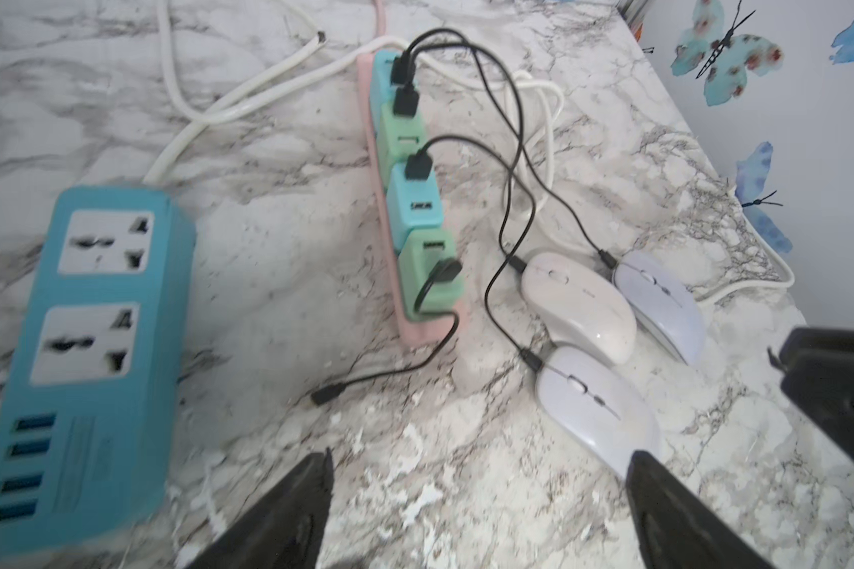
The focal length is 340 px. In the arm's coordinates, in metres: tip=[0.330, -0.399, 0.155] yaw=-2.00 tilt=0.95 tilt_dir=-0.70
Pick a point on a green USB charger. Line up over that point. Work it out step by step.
Green USB charger: pixel (429, 245)
Going straight down, the gripper lands at: (397, 451)
Offset right in the image ≈ -0.002 m
Offset up in the image ≈ 0.098 m
Image right, in the arm's axes = (cos(yaw), sin(yaw)) = (cos(-2.00), sin(-2.00)) = (-0.416, -0.909)
Image up, in the arm's axes = (-sin(yaw), cos(yaw)) = (0.909, -0.416)
Move = offset right * image right + offset up * image up = -0.002 * (-0.416, -0.909) + 0.098 * (0.909, -0.416) = (0.090, -0.039) m
Target = tip + move = (0.330, -0.399) + (0.090, -0.039) = (0.420, -0.438) m
Distance to move = sqrt(0.090^2 + (-0.039)^2) = 0.098 m
Already lined up (within 0.02 m)? 0.098 >= 0.02, so no
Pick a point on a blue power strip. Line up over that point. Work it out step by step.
Blue power strip: pixel (81, 444)
Going straight down, the gripper lands at: (397, 451)
Offset right in the image ≈ -0.142 m
Offset up in the image ≈ 0.005 m
Image right, in the arm's axes = (cos(yaw), sin(yaw)) = (cos(-2.00), sin(-2.00)) = (-0.416, -0.909)
Image up, in the arm's axes = (-sin(yaw), cos(yaw)) = (0.909, -0.416)
Move = offset right * image right + offset up * image up = -0.142 * (-0.416, -0.909) + 0.005 * (0.909, -0.416) = (0.064, 0.127) m
Target = tip + move = (0.330, -0.399) + (0.064, 0.127) = (0.394, -0.272) m
Distance to move = sqrt(0.064^2 + 0.127^2) = 0.142 m
Already lined up (within 0.02 m)? 0.142 >= 0.02, so no
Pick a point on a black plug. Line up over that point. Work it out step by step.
Black plug: pixel (419, 161)
Going straight down, the gripper lands at: (397, 451)
Offset right in the image ≈ -0.013 m (measured in the arm's xy plane; from this camera angle, the point appears right of the landing spot)
Offset up in the image ≈ 0.141 m
Image right, in the arm's axes = (cos(yaw), sin(yaw)) = (cos(-2.00), sin(-2.00)) = (-0.416, -0.909)
Image up, in the arm's axes = (-sin(yaw), cos(yaw)) = (0.909, -0.416)
Move = offset right * image right + offset up * image up = -0.013 * (-0.416, -0.909) + 0.141 * (0.909, -0.416) = (0.134, -0.047) m
Target = tip + move = (0.330, -0.399) + (0.134, -0.047) = (0.464, -0.446) m
Distance to move = sqrt(0.134^2 + (-0.047)^2) = 0.142 m
Already lined up (within 0.02 m)? 0.142 >= 0.02, so no
